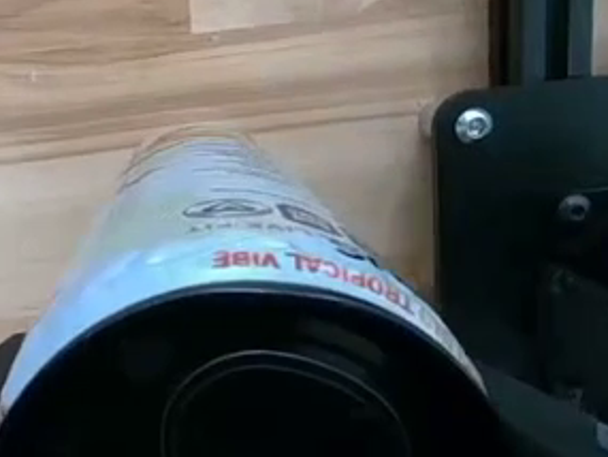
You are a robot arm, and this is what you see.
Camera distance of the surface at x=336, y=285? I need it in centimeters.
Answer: ~7.1 cm.
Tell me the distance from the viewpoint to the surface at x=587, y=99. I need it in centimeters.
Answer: ~20.5 cm.
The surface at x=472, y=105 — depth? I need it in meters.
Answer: ~0.201 m.
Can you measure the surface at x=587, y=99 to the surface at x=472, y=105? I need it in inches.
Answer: ~1.2 in.
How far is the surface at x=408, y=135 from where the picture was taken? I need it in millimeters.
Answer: ~225 mm.
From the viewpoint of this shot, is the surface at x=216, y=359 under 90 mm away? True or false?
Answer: True.
